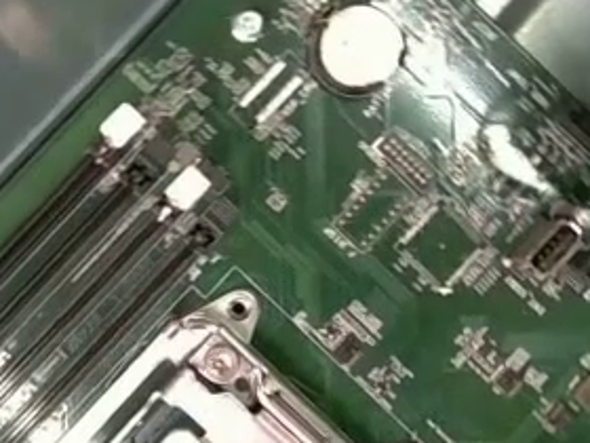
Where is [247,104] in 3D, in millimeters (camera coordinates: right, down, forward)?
(-12, -29, 207)

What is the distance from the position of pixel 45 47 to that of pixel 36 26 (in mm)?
12

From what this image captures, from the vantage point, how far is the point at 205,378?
0.653 feet

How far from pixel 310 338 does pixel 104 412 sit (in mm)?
54

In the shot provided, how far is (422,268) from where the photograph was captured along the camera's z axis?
0.212 m

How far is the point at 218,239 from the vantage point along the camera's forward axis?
0.205 m

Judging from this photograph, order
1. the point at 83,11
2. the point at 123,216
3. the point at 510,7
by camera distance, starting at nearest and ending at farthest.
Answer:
the point at 83,11
the point at 123,216
the point at 510,7

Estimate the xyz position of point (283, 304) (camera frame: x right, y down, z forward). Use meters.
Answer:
(-0.003, 0.020, 0.207)

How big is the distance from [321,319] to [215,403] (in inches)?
1.31

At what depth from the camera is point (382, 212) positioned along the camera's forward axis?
0.211 m

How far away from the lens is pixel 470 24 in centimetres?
21.5

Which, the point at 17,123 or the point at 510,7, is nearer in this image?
the point at 17,123

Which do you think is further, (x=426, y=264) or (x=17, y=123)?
(x=426, y=264)

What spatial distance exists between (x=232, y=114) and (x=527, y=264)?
0.080 m

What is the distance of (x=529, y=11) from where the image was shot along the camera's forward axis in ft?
0.761

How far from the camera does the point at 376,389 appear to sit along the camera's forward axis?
210 millimetres

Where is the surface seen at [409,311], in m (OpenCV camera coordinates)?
(0.028, 0.022, 0.212)

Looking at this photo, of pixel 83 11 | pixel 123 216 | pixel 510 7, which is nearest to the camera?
pixel 83 11

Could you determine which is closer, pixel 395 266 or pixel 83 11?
pixel 83 11

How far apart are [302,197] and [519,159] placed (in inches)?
2.17

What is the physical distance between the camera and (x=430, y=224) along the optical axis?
21.3cm

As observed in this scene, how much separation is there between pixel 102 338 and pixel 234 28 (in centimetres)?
8.3

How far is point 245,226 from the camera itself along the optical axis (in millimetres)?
206
